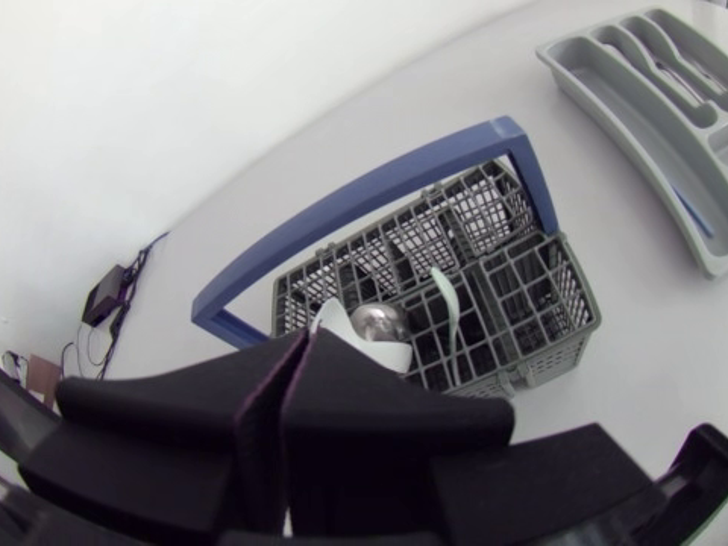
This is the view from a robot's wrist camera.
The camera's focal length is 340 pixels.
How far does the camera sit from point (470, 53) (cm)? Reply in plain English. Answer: Seen from the camera, point (470, 53) lies at a depth of 50.7 cm.
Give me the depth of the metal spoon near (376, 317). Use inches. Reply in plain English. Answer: The estimated depth of the metal spoon near (376, 317) from the camera is 7.8 in.
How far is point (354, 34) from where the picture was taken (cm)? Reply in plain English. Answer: From the viewpoint of this photo, point (354, 34) is 53.4 cm away.
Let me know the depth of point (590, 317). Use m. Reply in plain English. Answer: Point (590, 317) sits 0.158 m from the camera.
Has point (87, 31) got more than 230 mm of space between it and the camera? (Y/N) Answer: Y
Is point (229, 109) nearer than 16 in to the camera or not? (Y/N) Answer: N
